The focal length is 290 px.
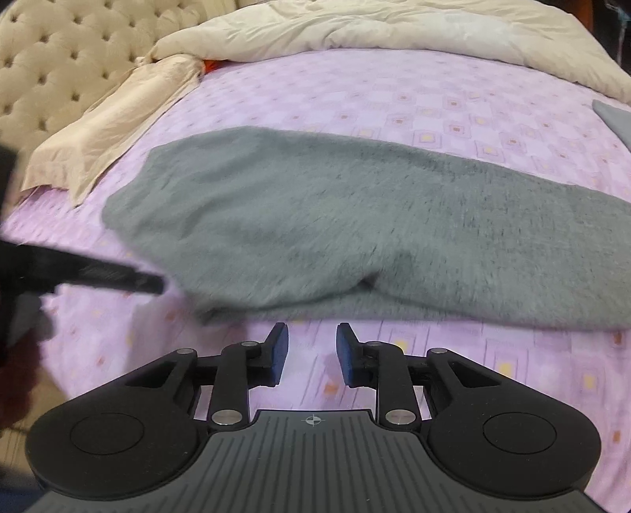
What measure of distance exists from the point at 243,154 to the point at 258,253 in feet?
0.533

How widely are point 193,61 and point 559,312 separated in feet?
3.392

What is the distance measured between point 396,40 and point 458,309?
0.690 m

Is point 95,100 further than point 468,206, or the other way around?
point 95,100

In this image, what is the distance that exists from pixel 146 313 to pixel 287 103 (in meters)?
0.409

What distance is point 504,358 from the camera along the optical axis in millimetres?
168

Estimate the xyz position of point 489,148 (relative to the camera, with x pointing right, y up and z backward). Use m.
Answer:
(0.219, 0.148, -0.294)

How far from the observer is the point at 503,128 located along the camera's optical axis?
1.028ft

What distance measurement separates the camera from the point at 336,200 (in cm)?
27.5

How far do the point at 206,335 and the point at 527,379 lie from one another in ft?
0.829

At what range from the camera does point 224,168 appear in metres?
0.337

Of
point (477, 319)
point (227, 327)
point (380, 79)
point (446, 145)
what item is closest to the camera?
point (477, 319)

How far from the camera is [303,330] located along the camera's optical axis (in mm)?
217

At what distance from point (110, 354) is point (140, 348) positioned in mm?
49

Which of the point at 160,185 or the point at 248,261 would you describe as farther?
the point at 160,185

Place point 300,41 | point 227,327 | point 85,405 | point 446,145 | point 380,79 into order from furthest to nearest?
point 300,41 → point 380,79 → point 446,145 → point 227,327 → point 85,405

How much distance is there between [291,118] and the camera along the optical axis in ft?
1.374

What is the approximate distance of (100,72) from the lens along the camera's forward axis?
675mm

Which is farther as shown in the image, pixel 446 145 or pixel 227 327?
pixel 446 145

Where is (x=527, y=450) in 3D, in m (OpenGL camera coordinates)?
(0.044, -0.037, -0.039)

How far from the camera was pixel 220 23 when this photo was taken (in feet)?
2.314

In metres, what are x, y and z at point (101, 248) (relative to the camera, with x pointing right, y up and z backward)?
(-0.316, 0.029, -0.357)

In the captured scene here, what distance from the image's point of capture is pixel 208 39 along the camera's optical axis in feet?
2.139
